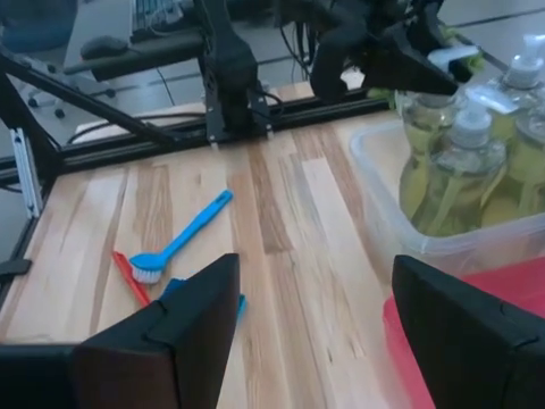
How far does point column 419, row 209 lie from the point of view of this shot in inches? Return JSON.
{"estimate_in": 14.4}
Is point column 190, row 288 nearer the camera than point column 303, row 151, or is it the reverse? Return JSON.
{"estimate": "point column 190, row 288"}
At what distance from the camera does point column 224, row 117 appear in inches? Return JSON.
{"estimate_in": 24.8}
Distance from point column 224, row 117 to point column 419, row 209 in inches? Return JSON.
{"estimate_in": 15.0}
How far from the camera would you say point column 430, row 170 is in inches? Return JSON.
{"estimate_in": 13.3}
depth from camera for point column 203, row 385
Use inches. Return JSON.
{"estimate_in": 3.0}
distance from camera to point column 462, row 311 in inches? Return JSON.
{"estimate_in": 2.8}
